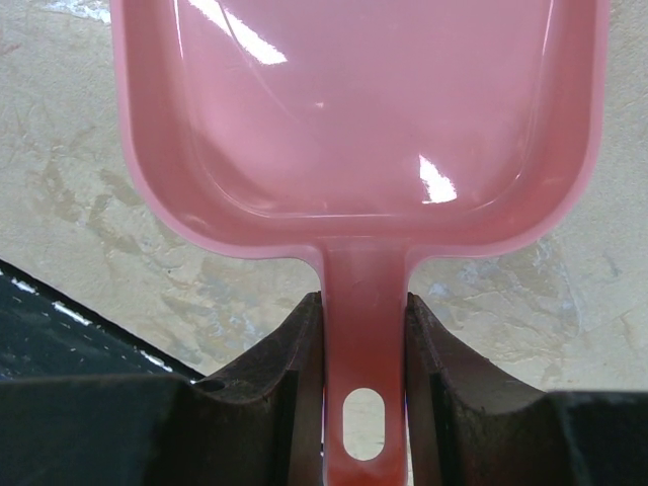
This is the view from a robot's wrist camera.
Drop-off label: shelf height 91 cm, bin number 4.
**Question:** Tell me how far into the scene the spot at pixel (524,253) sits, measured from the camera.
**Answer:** About 19.6 cm

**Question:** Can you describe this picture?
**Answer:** A black gripper holds a shiny pink dustpan by its handle above a worn, beige surface.

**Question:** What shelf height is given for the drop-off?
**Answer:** The shelf height is 91 cm.

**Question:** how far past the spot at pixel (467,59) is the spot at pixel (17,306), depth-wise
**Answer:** About 8.0 cm

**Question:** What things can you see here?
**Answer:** A pink dustpan and black gripper jaws

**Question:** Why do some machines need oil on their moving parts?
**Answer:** Oil reduces friction so the parts move smoothly and wear down more slowly.

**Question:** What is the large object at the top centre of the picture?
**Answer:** A dustpan

